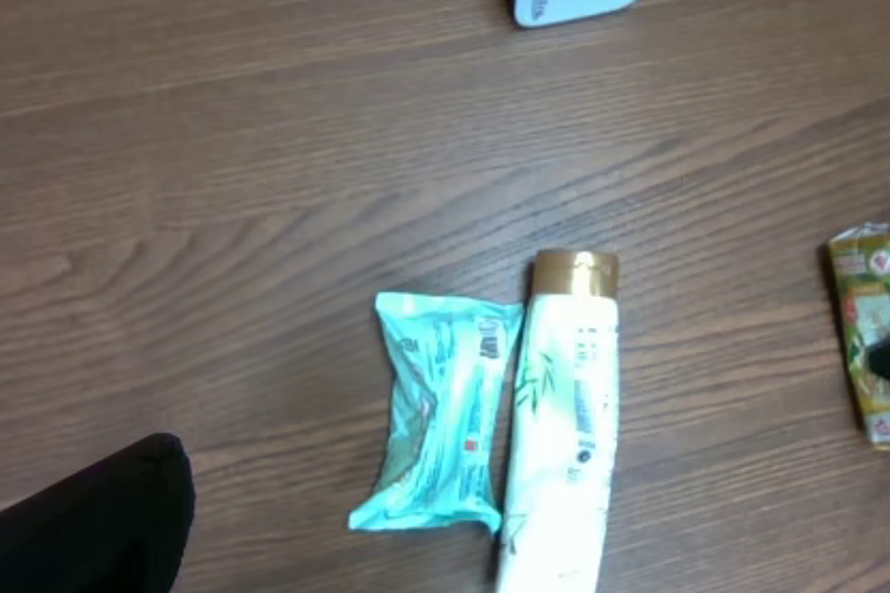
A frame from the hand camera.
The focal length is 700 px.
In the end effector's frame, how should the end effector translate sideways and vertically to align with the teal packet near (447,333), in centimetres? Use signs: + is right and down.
[-5.3, 14.6]
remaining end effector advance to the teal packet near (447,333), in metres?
0.246
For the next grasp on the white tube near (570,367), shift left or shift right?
right
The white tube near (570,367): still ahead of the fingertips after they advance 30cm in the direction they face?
no
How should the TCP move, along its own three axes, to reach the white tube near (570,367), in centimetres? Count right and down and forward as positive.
[1.5, 15.6, 22.9]
